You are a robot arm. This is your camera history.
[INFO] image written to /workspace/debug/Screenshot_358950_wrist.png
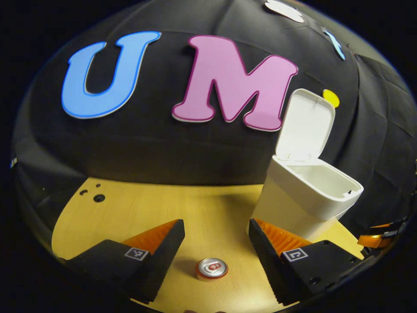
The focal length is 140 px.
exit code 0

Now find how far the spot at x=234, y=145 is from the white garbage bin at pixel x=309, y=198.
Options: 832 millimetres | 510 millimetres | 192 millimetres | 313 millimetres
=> 313 millimetres
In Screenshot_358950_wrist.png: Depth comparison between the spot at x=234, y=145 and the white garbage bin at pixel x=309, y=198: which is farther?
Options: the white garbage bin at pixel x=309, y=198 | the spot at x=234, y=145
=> the spot at x=234, y=145
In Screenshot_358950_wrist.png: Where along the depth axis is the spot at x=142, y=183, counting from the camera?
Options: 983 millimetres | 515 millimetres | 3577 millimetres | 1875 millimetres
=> 515 millimetres
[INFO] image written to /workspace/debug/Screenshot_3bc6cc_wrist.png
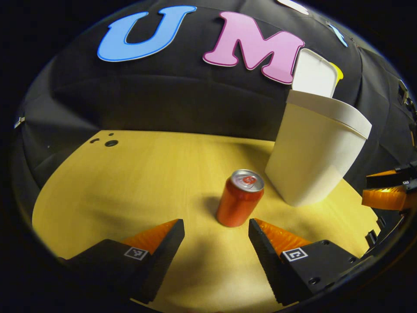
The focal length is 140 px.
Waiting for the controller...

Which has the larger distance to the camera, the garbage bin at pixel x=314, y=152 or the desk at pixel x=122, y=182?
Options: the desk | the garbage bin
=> the desk
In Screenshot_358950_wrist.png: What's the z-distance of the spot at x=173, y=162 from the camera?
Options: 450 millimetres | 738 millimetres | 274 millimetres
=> 450 millimetres
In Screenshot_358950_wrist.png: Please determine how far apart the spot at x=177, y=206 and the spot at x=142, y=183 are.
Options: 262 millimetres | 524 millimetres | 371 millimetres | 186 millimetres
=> 186 millimetres
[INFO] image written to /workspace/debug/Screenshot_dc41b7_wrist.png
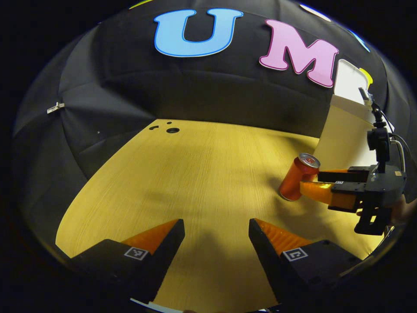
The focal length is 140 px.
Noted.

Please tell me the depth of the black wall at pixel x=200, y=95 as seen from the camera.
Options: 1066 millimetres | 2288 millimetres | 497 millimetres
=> 497 millimetres
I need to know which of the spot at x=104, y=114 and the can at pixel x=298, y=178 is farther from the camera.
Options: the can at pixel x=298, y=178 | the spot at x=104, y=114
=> the spot at x=104, y=114
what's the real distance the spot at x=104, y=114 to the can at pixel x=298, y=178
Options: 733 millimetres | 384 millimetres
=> 733 millimetres
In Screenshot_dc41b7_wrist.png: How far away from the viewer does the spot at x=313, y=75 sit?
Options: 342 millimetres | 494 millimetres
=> 342 millimetres
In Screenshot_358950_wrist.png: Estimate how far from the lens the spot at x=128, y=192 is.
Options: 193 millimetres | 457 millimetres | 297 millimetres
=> 457 millimetres
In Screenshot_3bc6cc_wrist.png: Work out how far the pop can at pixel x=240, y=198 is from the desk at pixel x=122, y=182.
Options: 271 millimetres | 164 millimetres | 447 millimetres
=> 271 millimetres
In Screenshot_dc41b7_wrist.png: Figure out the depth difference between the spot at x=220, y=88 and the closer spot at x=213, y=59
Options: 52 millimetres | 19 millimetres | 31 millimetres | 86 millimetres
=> 86 millimetres
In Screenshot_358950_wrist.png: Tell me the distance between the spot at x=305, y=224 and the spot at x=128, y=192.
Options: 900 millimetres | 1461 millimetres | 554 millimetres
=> 554 millimetres
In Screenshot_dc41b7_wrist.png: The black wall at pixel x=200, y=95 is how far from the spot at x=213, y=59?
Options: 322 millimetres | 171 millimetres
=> 171 millimetres
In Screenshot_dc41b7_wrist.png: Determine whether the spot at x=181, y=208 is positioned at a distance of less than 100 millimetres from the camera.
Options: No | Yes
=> No
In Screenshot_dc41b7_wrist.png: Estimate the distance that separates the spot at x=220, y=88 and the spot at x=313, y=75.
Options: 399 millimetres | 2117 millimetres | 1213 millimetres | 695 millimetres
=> 399 millimetres
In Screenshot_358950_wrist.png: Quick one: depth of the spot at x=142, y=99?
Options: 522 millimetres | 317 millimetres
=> 317 millimetres
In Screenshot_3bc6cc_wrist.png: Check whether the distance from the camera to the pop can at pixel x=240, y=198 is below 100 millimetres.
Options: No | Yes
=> No
